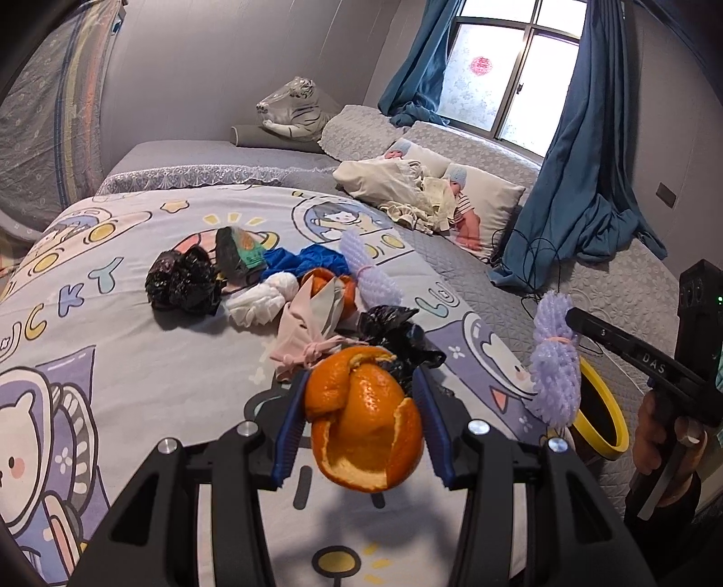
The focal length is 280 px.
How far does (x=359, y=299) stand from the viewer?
325mm

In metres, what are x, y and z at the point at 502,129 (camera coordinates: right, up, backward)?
(0.939, 1.189, -1.400)

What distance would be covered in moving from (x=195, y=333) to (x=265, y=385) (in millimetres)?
84

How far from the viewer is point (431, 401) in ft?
0.303

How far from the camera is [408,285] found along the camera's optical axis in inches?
15.11

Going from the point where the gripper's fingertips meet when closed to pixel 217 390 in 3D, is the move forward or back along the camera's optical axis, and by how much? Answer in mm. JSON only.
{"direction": "forward", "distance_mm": 53}

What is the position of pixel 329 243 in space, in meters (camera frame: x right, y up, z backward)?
(-0.050, 0.098, -0.415)

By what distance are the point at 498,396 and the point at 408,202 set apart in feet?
3.110

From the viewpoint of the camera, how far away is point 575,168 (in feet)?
2.722

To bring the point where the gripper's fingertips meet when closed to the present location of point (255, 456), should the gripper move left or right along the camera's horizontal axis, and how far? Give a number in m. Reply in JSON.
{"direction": "left", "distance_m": 0.030}

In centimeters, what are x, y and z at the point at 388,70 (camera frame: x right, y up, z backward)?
(23.3, 210.3, -178.8)

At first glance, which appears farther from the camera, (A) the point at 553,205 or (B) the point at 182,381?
(A) the point at 553,205

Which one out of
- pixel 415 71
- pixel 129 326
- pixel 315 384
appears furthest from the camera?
pixel 415 71

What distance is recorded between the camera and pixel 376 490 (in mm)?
85

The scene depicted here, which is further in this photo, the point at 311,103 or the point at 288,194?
the point at 311,103

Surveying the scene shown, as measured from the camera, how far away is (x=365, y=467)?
0.296 feet

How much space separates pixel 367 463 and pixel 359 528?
0.294 ft

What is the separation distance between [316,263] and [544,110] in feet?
6.188

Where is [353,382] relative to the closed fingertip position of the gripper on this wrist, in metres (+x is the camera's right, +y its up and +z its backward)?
(-0.003, 0.007, 0.030)

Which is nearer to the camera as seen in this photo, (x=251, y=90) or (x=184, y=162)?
(x=184, y=162)

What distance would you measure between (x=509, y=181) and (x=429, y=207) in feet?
1.485

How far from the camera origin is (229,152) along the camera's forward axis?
1359 mm

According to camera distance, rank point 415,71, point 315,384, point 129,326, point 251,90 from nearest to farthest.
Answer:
point 315,384
point 129,326
point 415,71
point 251,90

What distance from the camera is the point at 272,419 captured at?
0.271 ft

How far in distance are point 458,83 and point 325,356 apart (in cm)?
230.2

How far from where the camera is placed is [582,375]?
0.451m

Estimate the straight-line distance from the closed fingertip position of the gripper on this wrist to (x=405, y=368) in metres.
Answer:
0.102
